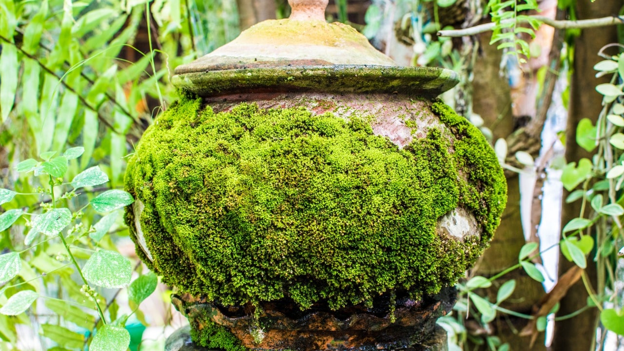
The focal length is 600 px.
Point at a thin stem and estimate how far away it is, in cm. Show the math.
Position in the image: (71, 255)
Endpoints: (49, 175), (104, 322)
Size in pixels = sqrt((104 - 49)^2 + (322 - 175)^2) = 157 px
Physical size ≈ 14.5 cm
Depth = focal length * physical size / size in pixels = 600 * 14.5 / 157 = 55.4 cm
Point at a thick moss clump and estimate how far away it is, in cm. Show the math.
Position in the image: (307, 204)
Endpoints: (126, 186), (500, 211)
Size in pixels = sqrt((500 - 126)^2 + (211 - 186)^2) = 375 px
Physical size ≈ 31.5 cm
Depth = focal length * physical size / size in pixels = 600 * 31.5 / 375 = 50.4 cm
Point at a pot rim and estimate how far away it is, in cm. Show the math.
Position in the image: (321, 80)
Endpoints: (171, 80), (458, 80)
Size in pixels = 458 - 171 = 287 px
Physical size ≈ 25.4 cm
Depth = focal length * physical size / size in pixels = 600 * 25.4 / 287 = 53.1 cm
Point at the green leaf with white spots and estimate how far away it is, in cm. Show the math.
Position in the image: (108, 270)
Endpoints: (84, 265), (131, 273)
Size in pixels = sqrt((131 - 84)^2 + (273 - 265)^2) = 48 px
Physical size ≈ 4.3 cm
Depth = focal length * physical size / size in pixels = 600 * 4.3 / 48 = 53.8 cm
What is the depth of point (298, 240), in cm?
48.8
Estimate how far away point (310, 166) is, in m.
0.492
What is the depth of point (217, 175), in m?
0.498
